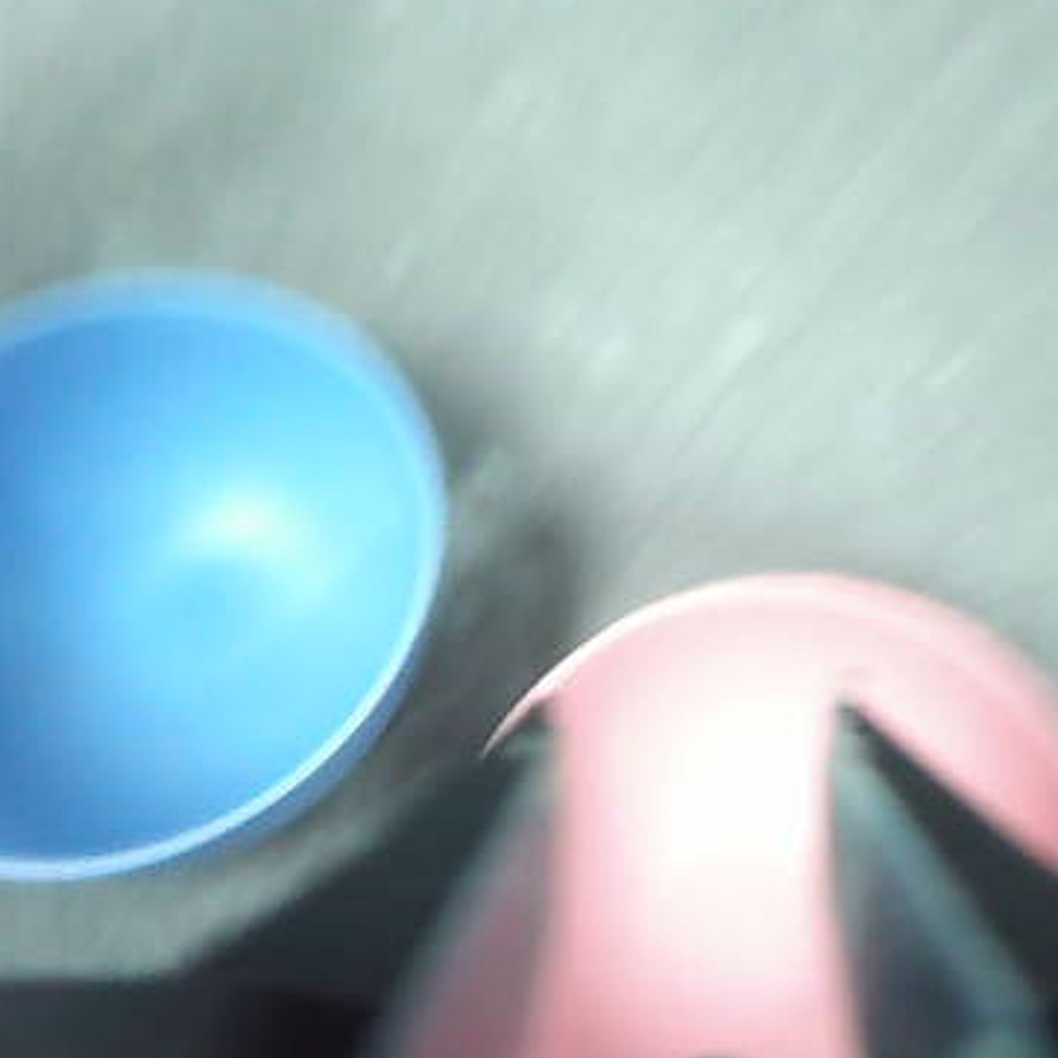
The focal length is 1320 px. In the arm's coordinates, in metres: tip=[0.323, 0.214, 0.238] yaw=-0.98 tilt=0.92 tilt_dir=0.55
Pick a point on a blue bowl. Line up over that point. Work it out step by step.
Blue bowl: at (115, 567)
Spot straight below the gripper: (625, 1046)
Error right in the image ≈ -0.143 m
Error up in the image ≈ 0.115 m
Image right, in the arm's axes = (cos(yaw), sin(yaw)) = (cos(-0.98), sin(-0.98)) = (0.557, -0.830)
Image up, in the arm's axes = (-sin(yaw), cos(yaw)) = (0.830, 0.557)
Move = error right × image right + error up × image up = -0.143 × (0.557, -0.830) + 0.115 × (0.830, 0.557) = (0.016, 0.183) m
Target = tip + move = (0.323, 0.214) + (0.016, 0.183) = (0.339, 0.397) m
Length of the move = √(0.016² + 0.183²) = 0.184 m
Already lined up (within 0.02 m)? 0.184 ≥ 0.02, so no
